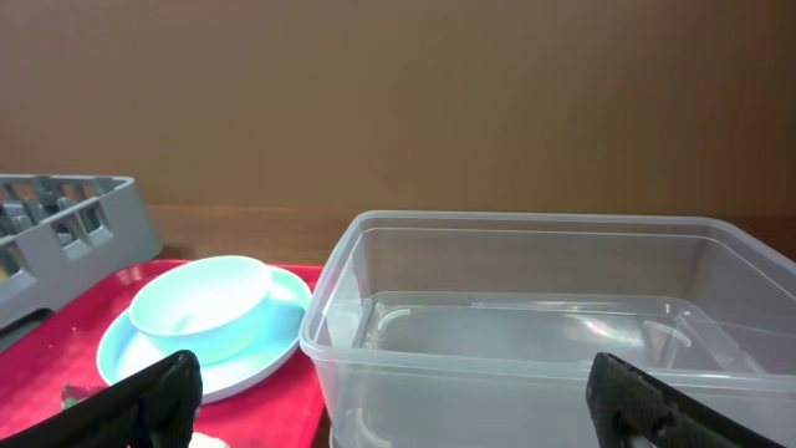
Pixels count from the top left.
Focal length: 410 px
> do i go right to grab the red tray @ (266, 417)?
no
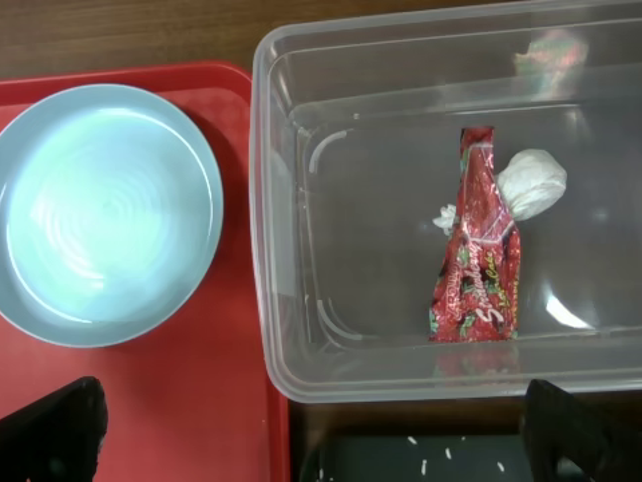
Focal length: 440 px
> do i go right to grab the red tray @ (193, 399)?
no
